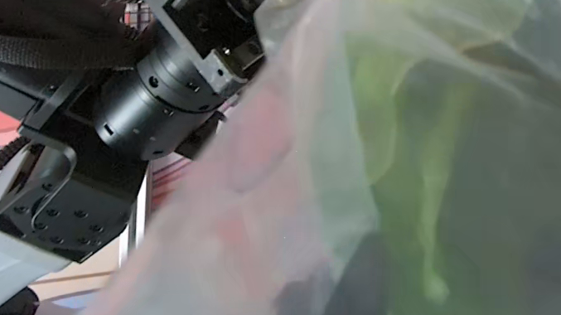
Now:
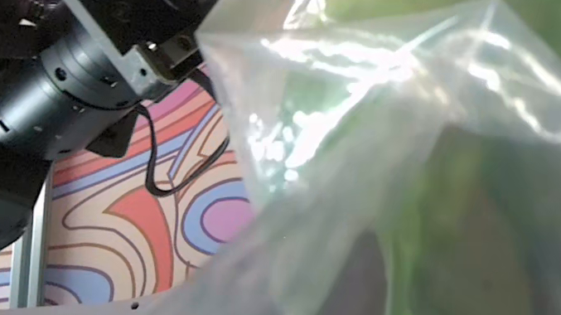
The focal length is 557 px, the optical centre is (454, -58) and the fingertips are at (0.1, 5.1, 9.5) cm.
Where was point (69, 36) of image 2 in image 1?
[159, 48]
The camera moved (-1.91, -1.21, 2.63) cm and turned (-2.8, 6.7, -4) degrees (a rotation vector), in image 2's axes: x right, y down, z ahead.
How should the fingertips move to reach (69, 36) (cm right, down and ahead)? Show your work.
In image 1: (159, 48)
Lens distortion: small
With the camera's turn undone = (159, 48) rotated by (2.8, -6.7, 4) degrees = (66, 2)
Disparity in y = 2 - 36 = -34 px
Pixels from centre = 2 - (-58) = 60 px
Depth = (focal length · move down - pixels from centre · move ahead) / disparity = (557 · (-1.21) - 60 · 2.63) / (-34) = (-673.97 - 157.8) / (-34) = -831.77 / (-34) = 24.5 cm
Right of the camera ≈ -16.9 cm
Down from the camera ≈ 3.9 cm
From the fingertips = (right, down, depth) - fingertips = (-16.9, 3.9, 24.5) - (0.1, 5.1, 9.5) = (-17.0, -1.2, 15.0) cm
Between the fingers? no
